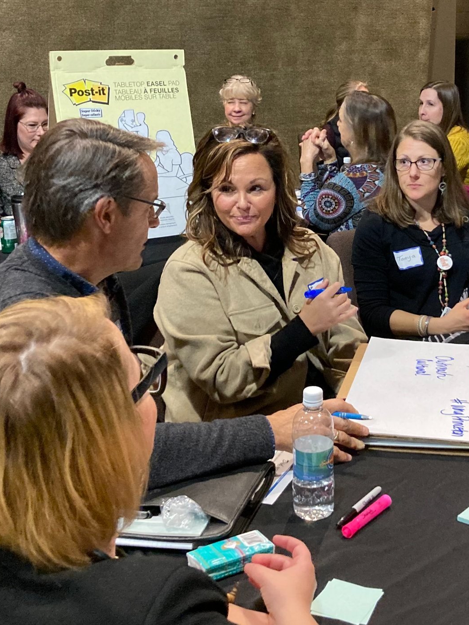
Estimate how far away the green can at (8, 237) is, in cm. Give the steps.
Edge pixels: (8, 215), (9, 253)
Physical span parallel to the image plane ≈ 16.0 cm
Apparent span = √((9 − 8)² + (253 − 215)²) = 38 px
Focal length ≈ 840 px
Distance = focal length × physical span / apparent span = 840 × 16.0 / 38 = 353.7 cm
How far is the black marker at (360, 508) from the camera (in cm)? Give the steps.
Edge pixels: (336, 526), (381, 488)
Physical span parallel to the image plane ≈ 9.8 cm
Apparent span = √((381 − 336)² + (526 − 488)²) = 59 px
Distance = focal length × physical span / apparent span = 840 × 9.8 / 59 = 139.5 cm
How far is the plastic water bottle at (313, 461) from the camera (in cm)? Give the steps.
Edge pixels: (313, 386), (313, 521)
Physical span parallel to the image plane ≈ 22.7 cm
Apparent span = 521 − 386 = 135 px
Distance = focal length × physical span / apparent span = 840 × 22.7 / 135 = 141.2 cm
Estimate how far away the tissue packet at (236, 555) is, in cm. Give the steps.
Edge pixels: (192, 567), (272, 542)
Physical span parallel to the image plane ≈ 12.5 cm
Apparent span = √((272 − 192)² + (567 − 542)²) = 84 px
Distance = focal length × physical span / apparent span = 840 × 12.5 / 84 = 125.0 cm
